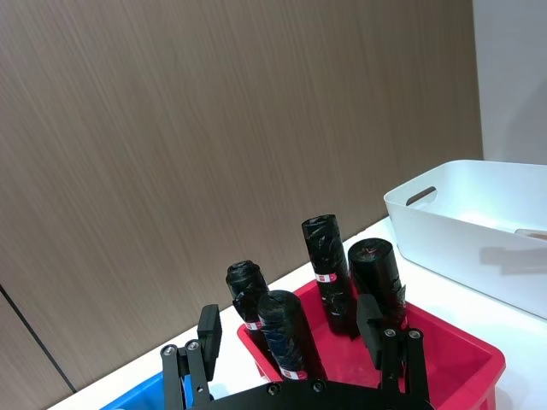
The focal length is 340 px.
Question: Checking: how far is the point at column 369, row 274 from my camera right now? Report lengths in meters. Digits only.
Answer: 0.328

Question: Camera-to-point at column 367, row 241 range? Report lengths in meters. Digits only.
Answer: 0.358

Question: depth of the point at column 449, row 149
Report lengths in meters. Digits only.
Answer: 0.800

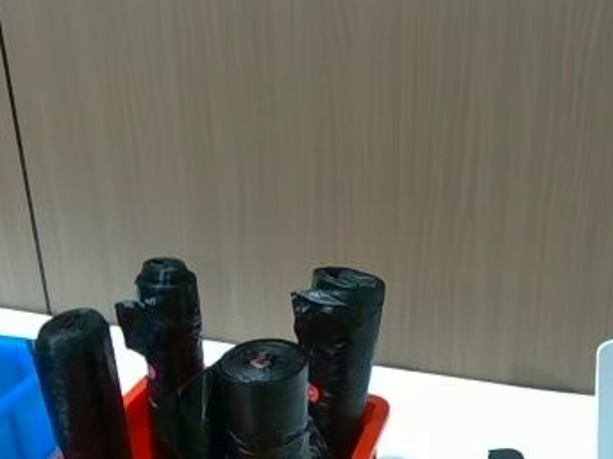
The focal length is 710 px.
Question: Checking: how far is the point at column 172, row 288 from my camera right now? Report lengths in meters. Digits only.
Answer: 0.449

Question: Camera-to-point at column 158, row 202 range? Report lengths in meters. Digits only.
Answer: 0.678

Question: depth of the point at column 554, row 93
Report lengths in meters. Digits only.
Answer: 0.526

